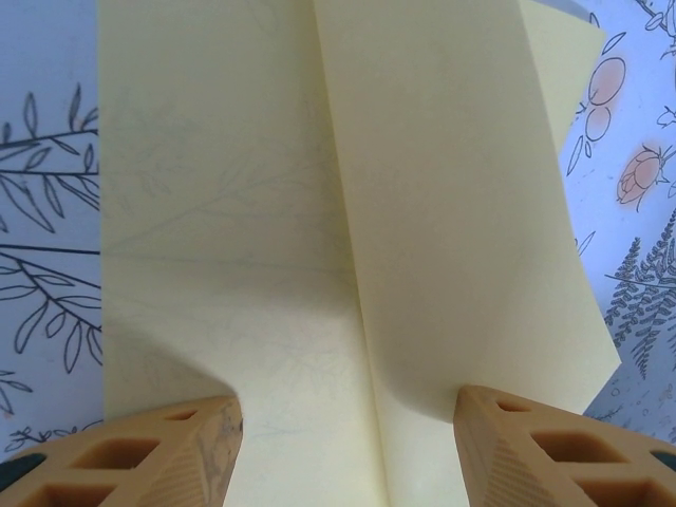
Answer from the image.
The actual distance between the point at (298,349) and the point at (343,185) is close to 4 cm.
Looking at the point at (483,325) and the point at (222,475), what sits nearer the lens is the point at (222,475).
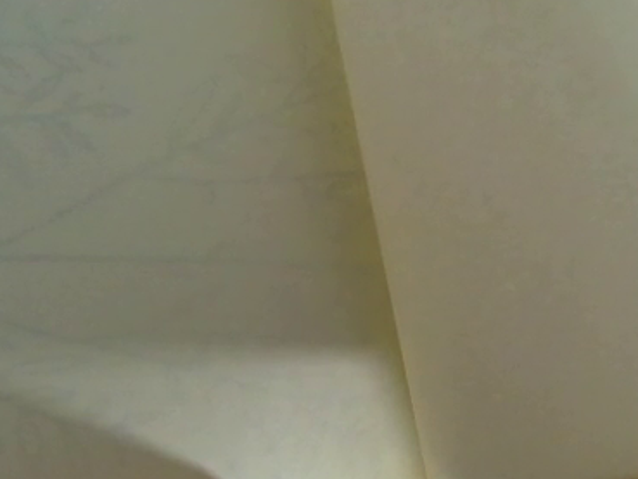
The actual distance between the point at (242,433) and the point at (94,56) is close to 5 cm.
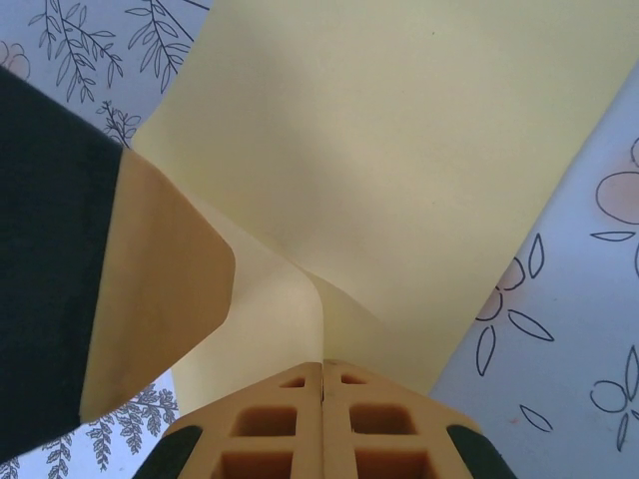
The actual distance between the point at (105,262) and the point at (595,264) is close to 9 cm.
